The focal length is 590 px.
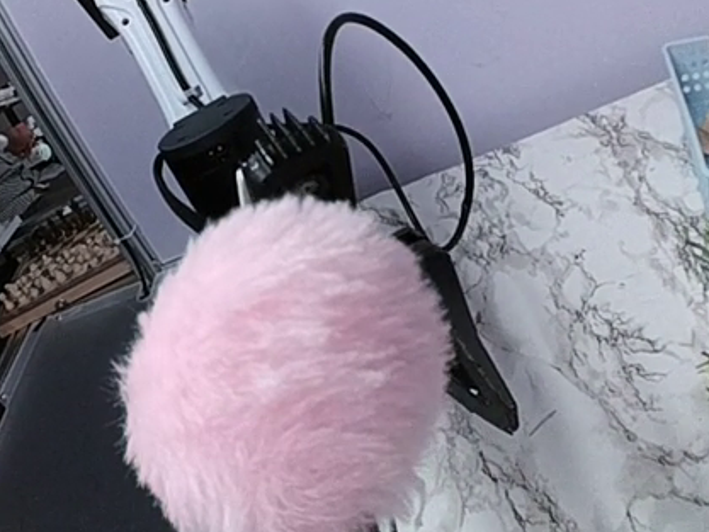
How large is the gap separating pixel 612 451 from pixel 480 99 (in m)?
0.517

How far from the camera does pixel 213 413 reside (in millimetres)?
68

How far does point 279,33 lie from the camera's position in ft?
2.203

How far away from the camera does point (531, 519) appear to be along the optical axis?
1.181 ft

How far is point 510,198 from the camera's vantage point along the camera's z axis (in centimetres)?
64.9

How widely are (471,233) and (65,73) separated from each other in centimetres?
54.1

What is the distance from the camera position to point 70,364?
28.02 inches

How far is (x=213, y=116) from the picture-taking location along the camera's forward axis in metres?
0.285

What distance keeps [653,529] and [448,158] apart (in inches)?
22.72

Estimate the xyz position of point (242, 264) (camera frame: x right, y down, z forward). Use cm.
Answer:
(-1.5, 0.0, 7.6)

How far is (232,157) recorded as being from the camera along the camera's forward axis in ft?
0.884

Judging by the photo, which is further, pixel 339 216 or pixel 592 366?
pixel 592 366

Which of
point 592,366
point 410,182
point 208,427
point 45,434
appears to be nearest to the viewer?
point 208,427

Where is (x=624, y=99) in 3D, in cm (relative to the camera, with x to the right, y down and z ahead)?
(37.0, -21.5, 71.4)

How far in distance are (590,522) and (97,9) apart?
0.504 m

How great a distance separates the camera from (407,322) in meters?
0.079

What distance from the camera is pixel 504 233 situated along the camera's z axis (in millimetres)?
605

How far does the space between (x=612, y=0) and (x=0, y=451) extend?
3.249 feet

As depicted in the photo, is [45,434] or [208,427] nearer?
[208,427]

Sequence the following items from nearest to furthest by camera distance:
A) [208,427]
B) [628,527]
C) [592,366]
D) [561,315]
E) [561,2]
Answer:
[208,427]
[628,527]
[592,366]
[561,315]
[561,2]

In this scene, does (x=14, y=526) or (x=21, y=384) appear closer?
(x=14, y=526)

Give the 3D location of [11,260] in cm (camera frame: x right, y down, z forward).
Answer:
(-76.5, 0.3, 115.6)

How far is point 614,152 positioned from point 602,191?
0.260 ft
